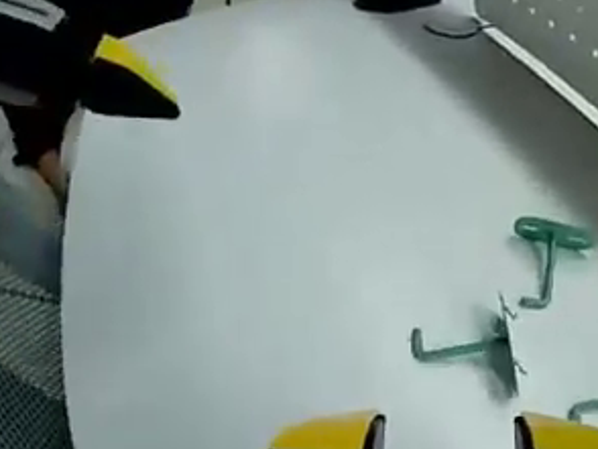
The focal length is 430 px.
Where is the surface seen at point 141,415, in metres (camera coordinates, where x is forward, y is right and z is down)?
(0.174, -0.078, 0.083)

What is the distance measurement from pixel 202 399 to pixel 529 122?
0.877 ft

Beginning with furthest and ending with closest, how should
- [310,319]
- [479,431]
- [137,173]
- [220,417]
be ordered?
1. [137,173]
2. [310,319]
3. [220,417]
4. [479,431]

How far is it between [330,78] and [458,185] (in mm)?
147

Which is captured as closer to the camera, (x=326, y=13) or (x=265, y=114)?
(x=265, y=114)

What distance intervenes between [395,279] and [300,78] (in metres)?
0.20

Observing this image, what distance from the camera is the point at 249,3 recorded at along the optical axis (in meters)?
0.46

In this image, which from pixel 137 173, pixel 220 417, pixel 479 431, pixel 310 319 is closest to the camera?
pixel 479 431

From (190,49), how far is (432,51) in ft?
0.77

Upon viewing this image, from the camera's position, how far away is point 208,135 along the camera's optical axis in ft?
0.97

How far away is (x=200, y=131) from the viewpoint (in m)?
0.30

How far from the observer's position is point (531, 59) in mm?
318

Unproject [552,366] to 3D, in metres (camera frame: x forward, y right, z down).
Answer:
(0.156, 0.106, 0.064)

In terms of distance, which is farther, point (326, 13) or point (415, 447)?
point (326, 13)

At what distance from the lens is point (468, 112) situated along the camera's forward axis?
0.913 ft

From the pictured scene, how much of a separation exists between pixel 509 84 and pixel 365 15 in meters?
0.18

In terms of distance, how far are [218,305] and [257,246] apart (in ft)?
0.12

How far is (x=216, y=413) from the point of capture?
0.17 meters

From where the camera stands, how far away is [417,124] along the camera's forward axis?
0.28 meters

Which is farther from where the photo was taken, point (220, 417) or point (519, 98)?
point (519, 98)

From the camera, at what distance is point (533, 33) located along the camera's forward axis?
29.4 centimetres

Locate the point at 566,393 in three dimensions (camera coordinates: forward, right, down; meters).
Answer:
(0.147, 0.108, 0.075)

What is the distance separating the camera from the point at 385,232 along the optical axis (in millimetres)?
219
